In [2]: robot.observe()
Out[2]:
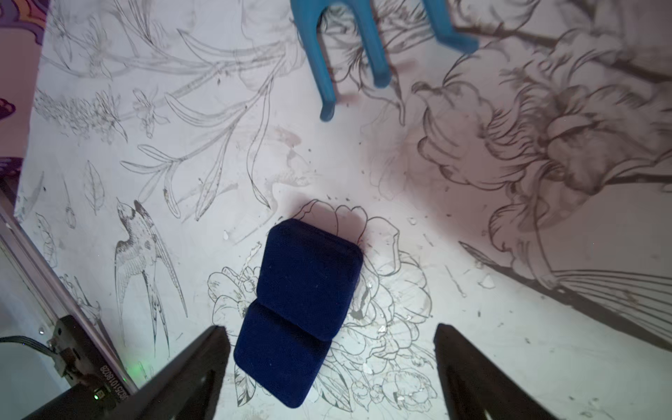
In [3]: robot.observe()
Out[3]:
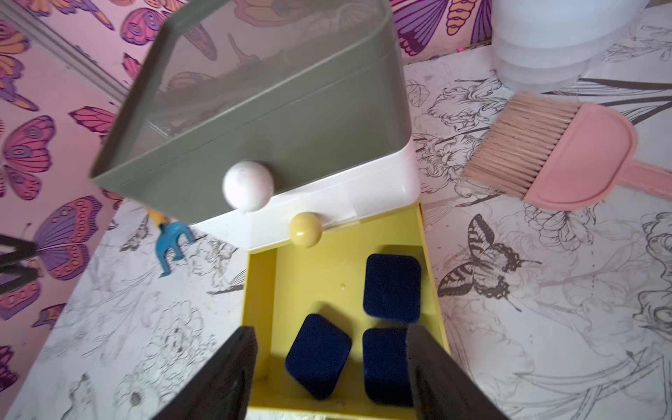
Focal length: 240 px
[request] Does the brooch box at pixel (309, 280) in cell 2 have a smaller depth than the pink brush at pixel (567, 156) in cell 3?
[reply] yes
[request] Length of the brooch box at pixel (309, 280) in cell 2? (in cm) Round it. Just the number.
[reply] 11
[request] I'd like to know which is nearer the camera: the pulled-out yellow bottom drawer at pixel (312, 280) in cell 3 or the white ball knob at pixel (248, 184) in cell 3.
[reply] white ball knob
